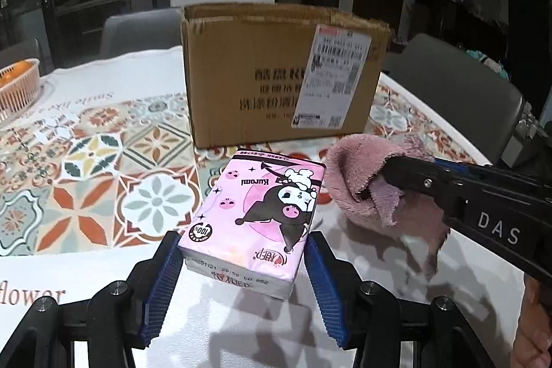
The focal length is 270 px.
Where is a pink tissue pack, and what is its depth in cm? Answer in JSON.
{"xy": [247, 235], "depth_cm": 11.4}
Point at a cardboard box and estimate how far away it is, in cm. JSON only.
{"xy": [240, 50], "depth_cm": 23.9}
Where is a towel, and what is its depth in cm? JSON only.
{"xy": [385, 209], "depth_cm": 15.5}
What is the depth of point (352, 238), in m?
0.225
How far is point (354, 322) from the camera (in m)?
0.067
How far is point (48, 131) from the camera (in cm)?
35.1
